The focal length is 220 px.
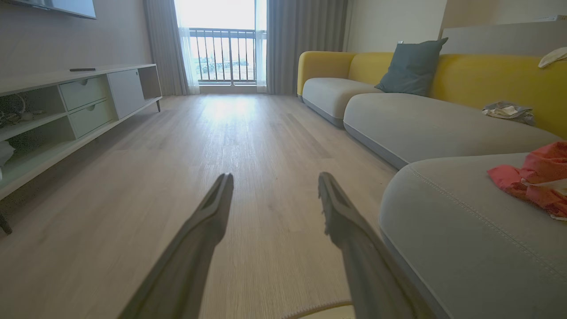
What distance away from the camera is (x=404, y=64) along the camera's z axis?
1668mm

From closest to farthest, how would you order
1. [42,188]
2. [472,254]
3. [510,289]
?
[510,289] → [472,254] → [42,188]

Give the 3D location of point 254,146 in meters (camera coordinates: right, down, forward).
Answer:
(-0.187, -0.047, 1.529)

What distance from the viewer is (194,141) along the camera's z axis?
158.2cm

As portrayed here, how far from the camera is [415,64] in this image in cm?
158.6

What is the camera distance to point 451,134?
88.4cm

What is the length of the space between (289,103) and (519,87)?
214.1cm

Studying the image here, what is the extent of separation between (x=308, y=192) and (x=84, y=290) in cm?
84.2

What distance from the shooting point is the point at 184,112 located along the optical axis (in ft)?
7.60

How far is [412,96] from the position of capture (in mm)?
1452

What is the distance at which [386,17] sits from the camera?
7.931 ft

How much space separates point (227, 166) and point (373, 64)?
1864 mm

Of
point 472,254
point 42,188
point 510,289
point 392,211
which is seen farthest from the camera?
point 42,188

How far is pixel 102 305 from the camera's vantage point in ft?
1.81

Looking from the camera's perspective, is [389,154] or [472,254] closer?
[472,254]

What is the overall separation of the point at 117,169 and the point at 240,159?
0.68 m

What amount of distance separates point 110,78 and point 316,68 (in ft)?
6.92

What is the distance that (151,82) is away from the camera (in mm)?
1987

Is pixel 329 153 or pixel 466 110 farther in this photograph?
pixel 329 153

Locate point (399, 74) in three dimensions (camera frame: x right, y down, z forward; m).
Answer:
(0.939, -0.629, 1.705)

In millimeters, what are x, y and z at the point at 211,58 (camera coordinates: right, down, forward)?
(-1053, -1422, 3230)

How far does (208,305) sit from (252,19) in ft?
11.46

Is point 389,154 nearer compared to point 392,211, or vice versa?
point 392,211
